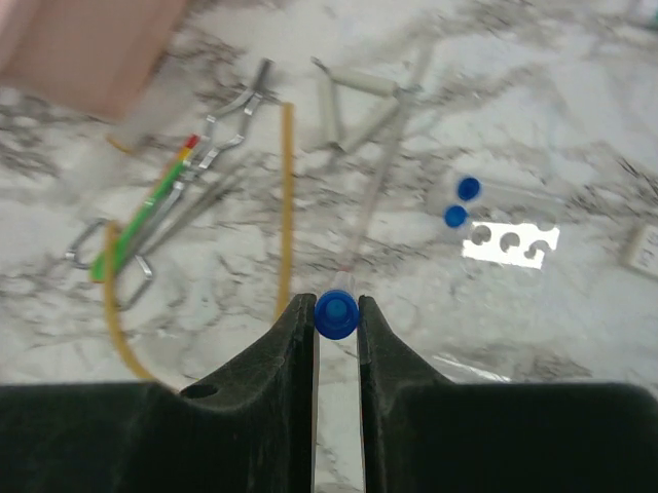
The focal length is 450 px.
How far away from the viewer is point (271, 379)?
79 millimetres

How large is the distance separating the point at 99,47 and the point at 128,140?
0.288 feet

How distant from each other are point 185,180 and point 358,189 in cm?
14.3

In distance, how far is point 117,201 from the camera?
38.5cm

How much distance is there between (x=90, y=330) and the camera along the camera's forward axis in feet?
1.25

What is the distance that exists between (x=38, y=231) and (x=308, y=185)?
24.4cm

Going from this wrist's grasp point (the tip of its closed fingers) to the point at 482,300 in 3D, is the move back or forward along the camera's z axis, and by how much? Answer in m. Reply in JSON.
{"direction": "forward", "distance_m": 0.169}

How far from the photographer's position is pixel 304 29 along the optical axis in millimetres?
364

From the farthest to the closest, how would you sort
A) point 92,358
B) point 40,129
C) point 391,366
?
point 40,129 > point 92,358 > point 391,366

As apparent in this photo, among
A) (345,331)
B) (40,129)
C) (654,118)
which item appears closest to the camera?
(345,331)

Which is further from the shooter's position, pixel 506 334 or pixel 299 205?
pixel 299 205

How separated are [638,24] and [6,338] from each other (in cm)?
56.5

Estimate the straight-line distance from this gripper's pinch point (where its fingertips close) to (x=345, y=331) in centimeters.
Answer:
2.6

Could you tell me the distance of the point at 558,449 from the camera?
30 mm

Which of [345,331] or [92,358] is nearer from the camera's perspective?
[345,331]

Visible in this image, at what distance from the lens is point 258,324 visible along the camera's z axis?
0.35 meters

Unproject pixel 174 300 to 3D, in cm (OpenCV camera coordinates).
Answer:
(-12.4, 4.4, 36.7)

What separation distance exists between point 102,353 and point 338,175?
24.5 centimetres

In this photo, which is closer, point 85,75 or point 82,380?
point 85,75

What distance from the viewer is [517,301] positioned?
1.027 ft

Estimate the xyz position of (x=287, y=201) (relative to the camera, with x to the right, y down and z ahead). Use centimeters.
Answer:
(-3.2, -3.5, 35.1)

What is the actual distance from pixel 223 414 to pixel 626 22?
0.40 m

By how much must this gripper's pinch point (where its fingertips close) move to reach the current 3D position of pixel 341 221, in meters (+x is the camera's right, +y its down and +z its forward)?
(0.007, -0.039, 0.195)

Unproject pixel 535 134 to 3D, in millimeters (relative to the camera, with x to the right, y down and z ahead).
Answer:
(152, -83, 320)

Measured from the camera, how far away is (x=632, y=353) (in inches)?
11.59

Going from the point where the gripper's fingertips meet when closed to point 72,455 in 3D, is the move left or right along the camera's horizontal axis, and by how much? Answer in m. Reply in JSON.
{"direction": "left", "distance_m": 0.021}

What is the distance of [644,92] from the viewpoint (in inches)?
12.06
